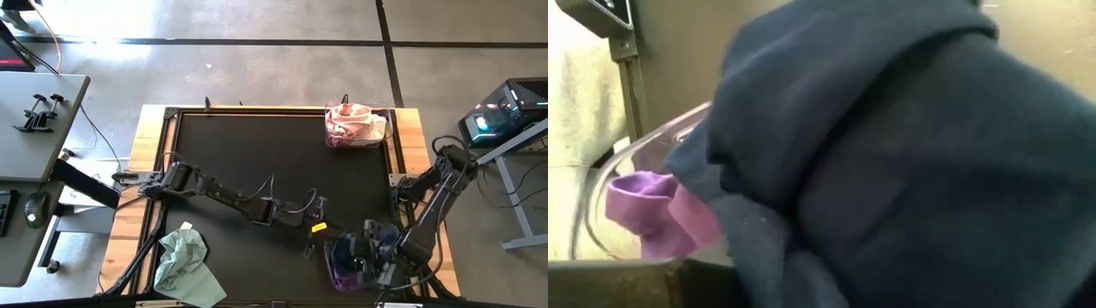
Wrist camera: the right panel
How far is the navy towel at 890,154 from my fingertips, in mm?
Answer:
47 mm
